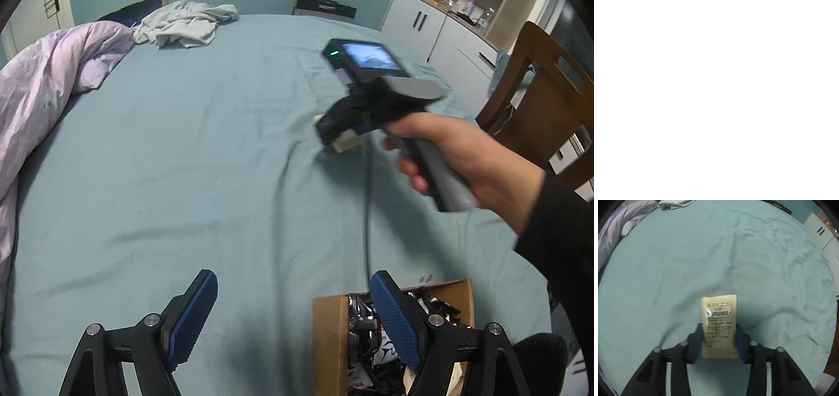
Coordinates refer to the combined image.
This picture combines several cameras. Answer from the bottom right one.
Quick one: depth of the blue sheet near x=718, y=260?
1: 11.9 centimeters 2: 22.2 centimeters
1: 11.9 centimeters
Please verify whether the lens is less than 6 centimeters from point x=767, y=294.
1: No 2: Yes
1: No
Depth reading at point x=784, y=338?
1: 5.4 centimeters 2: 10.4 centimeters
2: 10.4 centimeters
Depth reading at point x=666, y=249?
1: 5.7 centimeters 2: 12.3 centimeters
2: 12.3 centimeters
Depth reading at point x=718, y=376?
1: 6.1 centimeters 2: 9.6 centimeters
2: 9.6 centimeters
